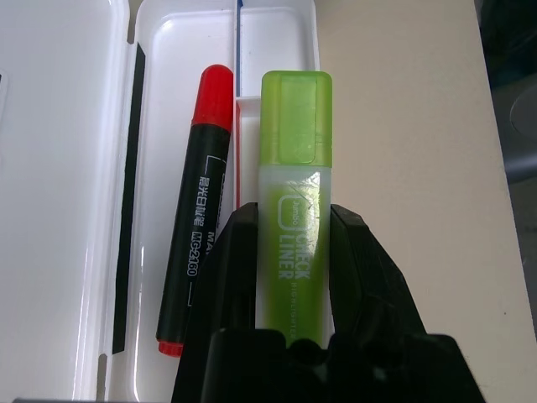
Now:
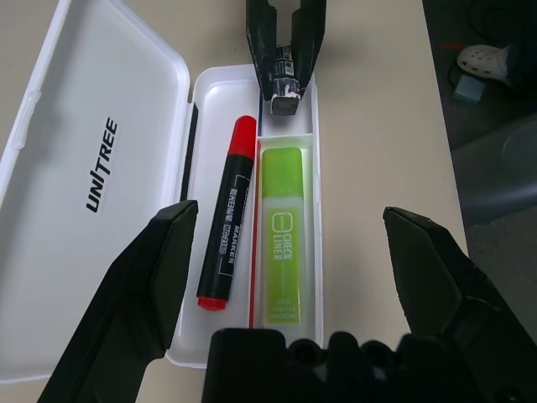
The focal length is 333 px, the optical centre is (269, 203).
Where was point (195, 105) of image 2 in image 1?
[139, 47]
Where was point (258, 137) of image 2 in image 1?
[237, 98]
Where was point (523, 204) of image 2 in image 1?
[525, 175]
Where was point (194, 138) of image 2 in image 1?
[141, 98]
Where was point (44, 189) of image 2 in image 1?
out of view
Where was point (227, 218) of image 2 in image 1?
[197, 222]
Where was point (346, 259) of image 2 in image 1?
hidden
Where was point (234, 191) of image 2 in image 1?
[205, 180]
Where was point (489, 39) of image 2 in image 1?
out of view
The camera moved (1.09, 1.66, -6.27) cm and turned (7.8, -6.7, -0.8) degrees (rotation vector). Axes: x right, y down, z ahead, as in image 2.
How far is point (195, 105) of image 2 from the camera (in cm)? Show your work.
Same point in image 1: (139, 47)
Lens distortion: small
With the camera's turn undone = (139, 47) rotated by (-7.8, 6.7, 0.8) degrees = (189, 102)
Parallax in x = 189 - 195 = -6 px, too small to triangulate
Depth by eye ≈ 23.8 cm
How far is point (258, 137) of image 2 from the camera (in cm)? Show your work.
Same point in image 1: (237, 98)
Lens distortion: small
With the camera's turn undone = (237, 98) rotated by (-7.8, 6.7, 0.8) degrees = (278, 146)
Parallax in x = 278 - 258 = 20 px
Pixels from centre = 278 - 269 = 9 px
Depth = (focal length · move right - pixels from centre · move ahead) / parallax = (333 · 1.09 - 9 · (-6.27)) / 20 = (362.97 - (-56.43)) / 20 = 419.4 / 20 = 21.0 cm
